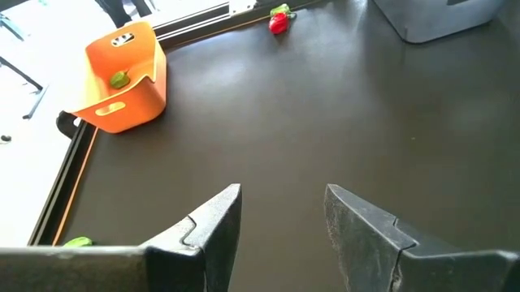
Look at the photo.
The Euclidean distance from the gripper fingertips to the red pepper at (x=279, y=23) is 0.431 meters.
